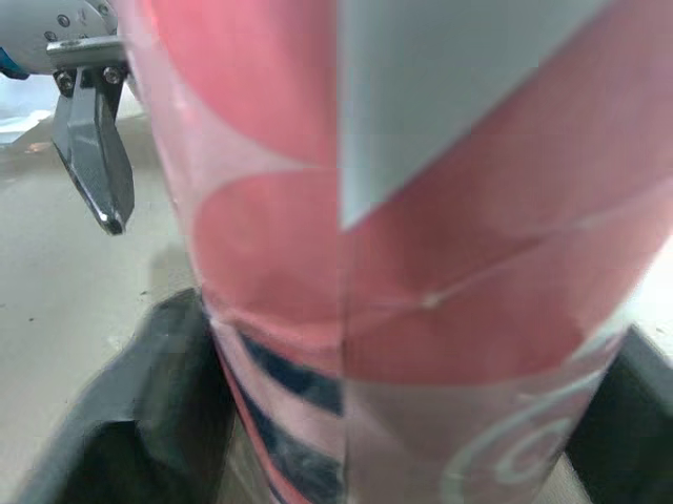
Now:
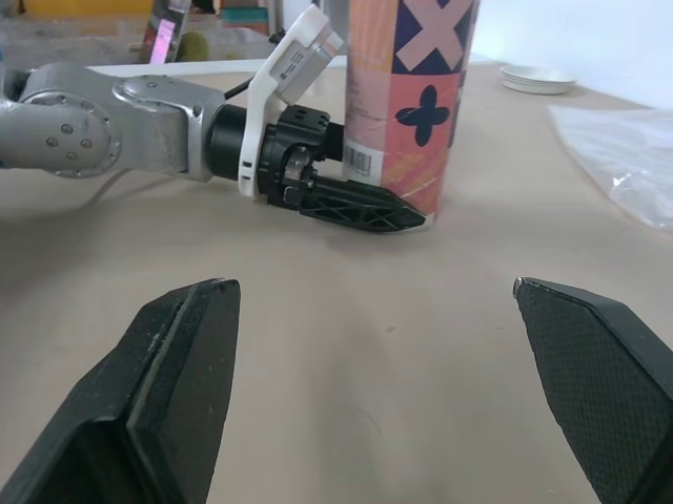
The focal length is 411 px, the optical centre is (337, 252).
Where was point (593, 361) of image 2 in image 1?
on the gripper
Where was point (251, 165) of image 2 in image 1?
moved
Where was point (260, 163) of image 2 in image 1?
moved
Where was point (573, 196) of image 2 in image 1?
out of view
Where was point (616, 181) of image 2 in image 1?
out of view
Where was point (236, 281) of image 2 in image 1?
on the gripper
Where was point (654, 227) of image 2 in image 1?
out of view
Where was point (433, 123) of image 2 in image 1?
moved
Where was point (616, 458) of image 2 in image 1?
on the gripper
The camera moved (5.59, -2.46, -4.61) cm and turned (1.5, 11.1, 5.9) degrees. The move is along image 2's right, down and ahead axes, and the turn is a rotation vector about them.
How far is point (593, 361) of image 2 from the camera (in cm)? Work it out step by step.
Match in image 1: it moves with the camera, so can't triangulate
Depth by eye ~ 7.2 cm
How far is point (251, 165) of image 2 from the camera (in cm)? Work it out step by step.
Match in image 1: it moved, so can't triangulate
Depth by eye ~ 25.0 cm
